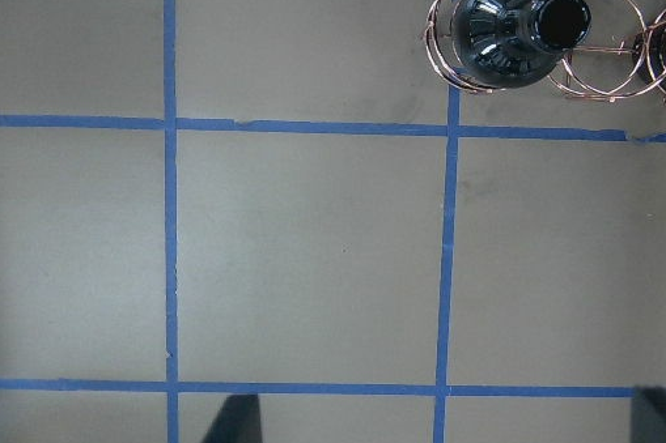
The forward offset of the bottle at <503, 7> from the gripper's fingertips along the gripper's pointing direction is 19.8 centimetres.
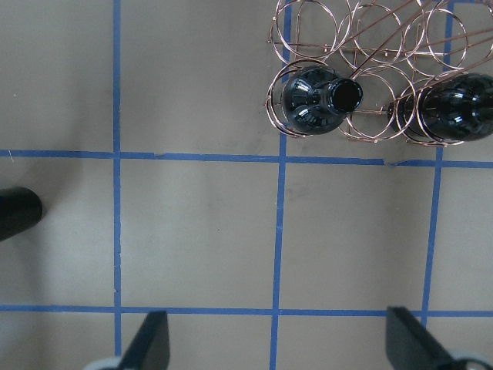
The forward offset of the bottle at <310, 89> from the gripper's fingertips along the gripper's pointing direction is 20.0 centimetres.
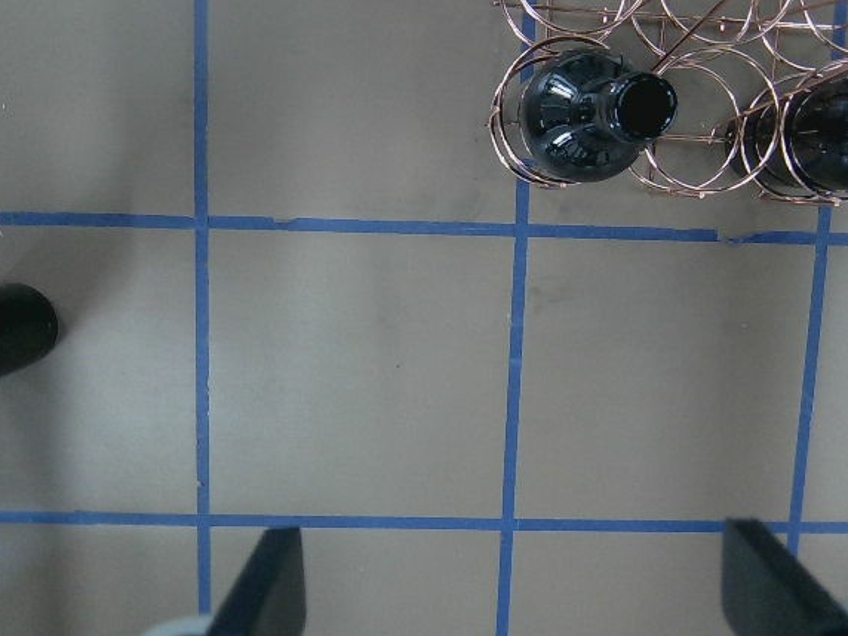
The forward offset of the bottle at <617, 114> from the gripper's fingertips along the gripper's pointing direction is 12.4 centimetres.
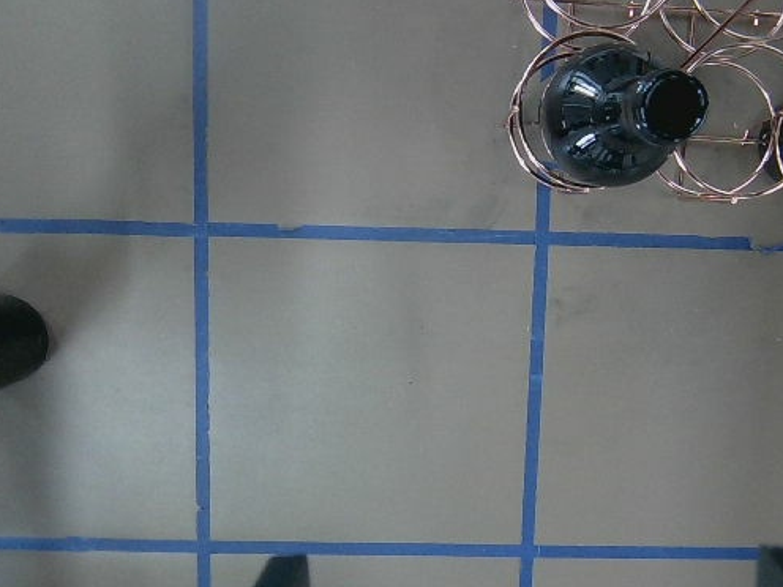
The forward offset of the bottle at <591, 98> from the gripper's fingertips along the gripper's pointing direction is 20.1 centimetres.
